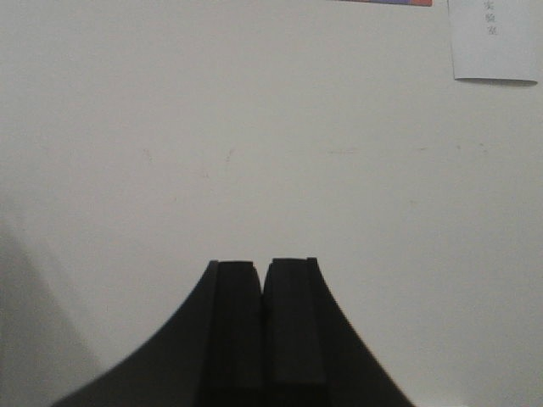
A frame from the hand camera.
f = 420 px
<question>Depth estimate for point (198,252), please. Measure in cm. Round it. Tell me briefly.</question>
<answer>About 86 cm from the camera.</answer>
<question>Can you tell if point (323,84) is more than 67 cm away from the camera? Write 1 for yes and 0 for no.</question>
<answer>1</answer>
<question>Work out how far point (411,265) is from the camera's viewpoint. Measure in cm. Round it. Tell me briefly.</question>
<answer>89 cm from the camera.</answer>
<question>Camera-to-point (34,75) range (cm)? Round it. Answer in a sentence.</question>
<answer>It's roughly 84 cm from the lens.</answer>
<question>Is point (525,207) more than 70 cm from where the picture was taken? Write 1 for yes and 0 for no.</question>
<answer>1</answer>
